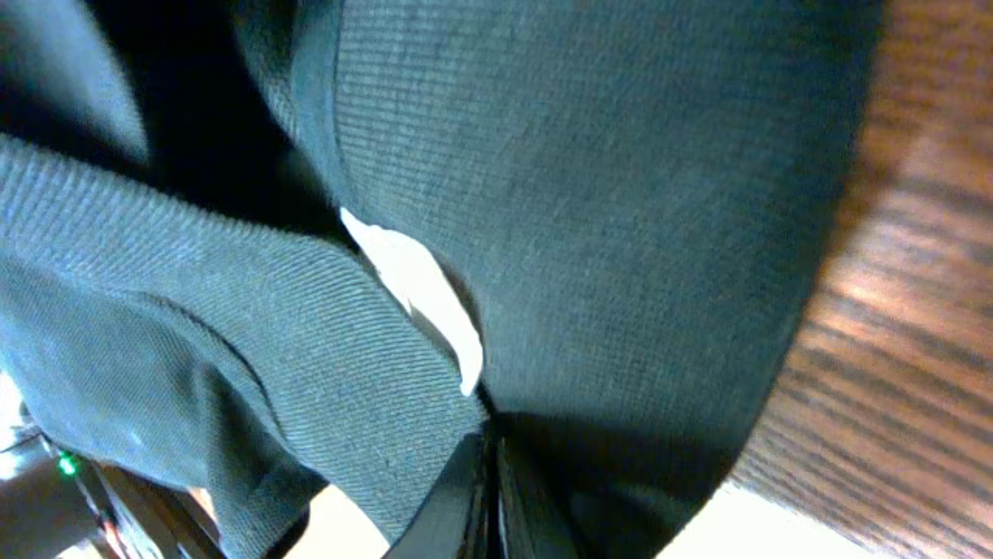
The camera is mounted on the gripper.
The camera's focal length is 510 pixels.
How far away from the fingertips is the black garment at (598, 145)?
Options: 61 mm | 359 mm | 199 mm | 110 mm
61 mm

